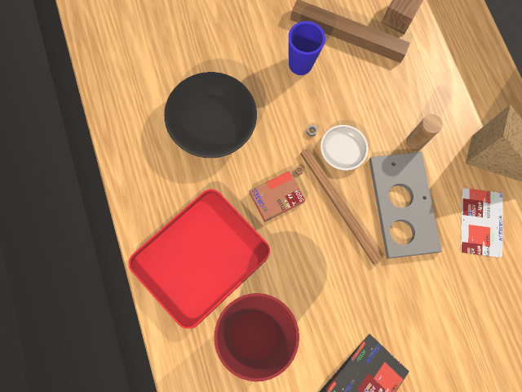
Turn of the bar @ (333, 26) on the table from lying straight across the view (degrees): 23
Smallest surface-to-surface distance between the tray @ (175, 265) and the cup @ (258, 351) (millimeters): 22
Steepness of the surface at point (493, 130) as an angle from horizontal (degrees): 90
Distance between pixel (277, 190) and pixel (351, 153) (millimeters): 113
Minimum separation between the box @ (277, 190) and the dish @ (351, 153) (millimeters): 49
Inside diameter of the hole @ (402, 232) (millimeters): 32
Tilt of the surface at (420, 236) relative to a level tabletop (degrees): 0
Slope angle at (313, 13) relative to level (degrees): 1
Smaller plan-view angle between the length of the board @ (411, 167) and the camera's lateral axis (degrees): 83
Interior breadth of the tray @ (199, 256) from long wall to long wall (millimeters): 111
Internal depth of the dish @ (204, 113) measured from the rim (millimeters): 28
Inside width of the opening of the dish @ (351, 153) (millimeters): 58
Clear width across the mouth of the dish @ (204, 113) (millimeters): 115
